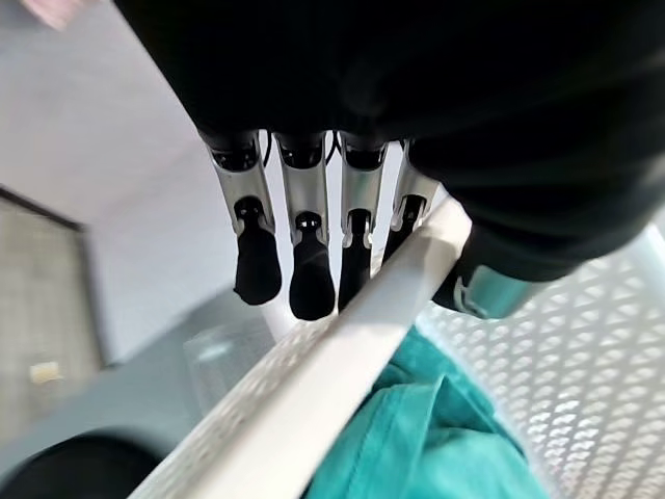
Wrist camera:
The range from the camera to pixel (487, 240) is 8.0 cm.
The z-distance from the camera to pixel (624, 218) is 6.3 cm.
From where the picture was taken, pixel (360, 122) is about 7.4 cm away.
